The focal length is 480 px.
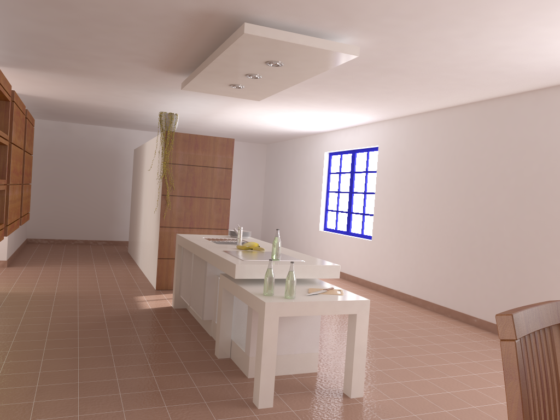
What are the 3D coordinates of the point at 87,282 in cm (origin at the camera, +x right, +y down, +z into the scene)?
(-249, 94, 629)

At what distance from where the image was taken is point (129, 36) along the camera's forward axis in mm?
3942

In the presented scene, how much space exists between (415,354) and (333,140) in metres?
5.02

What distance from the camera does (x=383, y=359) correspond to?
158 inches

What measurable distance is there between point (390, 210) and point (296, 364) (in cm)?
383

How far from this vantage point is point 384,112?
653 centimetres

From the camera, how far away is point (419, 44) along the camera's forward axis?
3651mm

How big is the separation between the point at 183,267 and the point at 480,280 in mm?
3225

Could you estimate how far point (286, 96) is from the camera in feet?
19.3

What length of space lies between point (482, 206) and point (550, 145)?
990mm

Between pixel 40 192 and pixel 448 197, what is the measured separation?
7912 millimetres

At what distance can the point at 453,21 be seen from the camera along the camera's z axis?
316cm

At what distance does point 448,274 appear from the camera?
5768 mm

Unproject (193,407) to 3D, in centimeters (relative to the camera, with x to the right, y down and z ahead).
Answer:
(-51, 117, 288)

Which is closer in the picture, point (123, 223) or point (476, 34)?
point (476, 34)

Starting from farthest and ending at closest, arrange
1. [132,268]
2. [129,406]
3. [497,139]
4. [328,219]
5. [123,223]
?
1. [123,223]
2. [328,219]
3. [132,268]
4. [497,139]
5. [129,406]

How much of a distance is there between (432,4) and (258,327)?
7.30 ft

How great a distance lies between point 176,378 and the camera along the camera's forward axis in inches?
130

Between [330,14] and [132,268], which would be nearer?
[330,14]

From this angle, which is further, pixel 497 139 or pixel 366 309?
pixel 497 139

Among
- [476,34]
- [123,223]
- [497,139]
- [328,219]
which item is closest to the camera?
[476,34]

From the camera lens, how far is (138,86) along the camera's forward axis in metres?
5.86

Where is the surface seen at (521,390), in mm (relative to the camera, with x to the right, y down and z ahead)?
(516, 384, 1034)
